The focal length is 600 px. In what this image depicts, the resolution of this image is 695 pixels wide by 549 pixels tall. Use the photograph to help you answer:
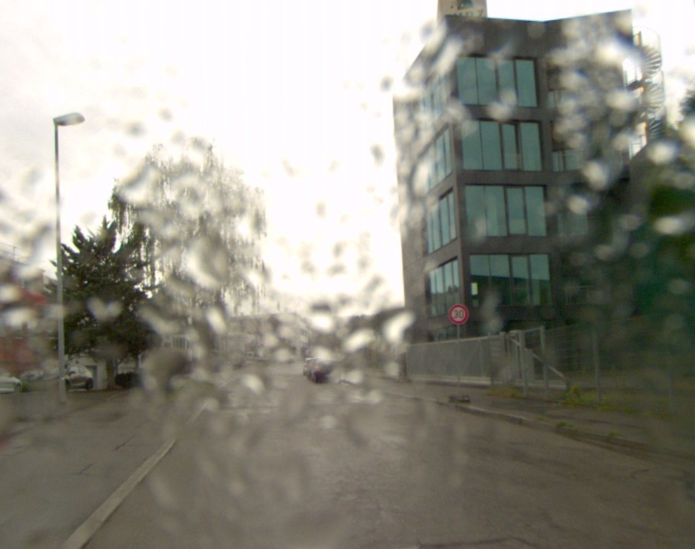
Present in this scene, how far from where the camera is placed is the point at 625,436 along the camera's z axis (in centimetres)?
1058

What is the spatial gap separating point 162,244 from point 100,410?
64.8 feet

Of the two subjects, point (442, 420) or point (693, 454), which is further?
point (442, 420)

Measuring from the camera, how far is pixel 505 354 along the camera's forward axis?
19.9 m

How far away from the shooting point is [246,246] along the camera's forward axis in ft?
101

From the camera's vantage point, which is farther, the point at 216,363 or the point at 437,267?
the point at 216,363

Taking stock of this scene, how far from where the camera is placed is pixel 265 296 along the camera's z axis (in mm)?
32275

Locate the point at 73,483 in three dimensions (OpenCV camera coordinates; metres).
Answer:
(-3.83, 2.89, 7.76)

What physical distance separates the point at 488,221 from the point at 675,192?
2093cm

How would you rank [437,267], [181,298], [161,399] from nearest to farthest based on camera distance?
[161,399] < [181,298] < [437,267]

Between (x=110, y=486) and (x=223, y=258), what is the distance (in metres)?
24.2

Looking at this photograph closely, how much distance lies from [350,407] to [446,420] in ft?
15.6

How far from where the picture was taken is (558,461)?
9.08 metres

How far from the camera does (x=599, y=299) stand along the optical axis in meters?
37.2

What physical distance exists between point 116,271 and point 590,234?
27.4 m

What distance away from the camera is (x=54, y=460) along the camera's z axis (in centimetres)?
952

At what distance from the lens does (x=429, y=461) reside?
934cm

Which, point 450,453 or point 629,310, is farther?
point 629,310

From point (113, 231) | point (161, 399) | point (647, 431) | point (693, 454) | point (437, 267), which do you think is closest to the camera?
point (693, 454)

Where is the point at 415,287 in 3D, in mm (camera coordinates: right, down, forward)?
(4652, 1113, 43348)

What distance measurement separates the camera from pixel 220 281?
106 feet

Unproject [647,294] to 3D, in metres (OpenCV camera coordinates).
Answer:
(17.16, 1.34, 35.88)

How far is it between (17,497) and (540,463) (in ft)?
24.3
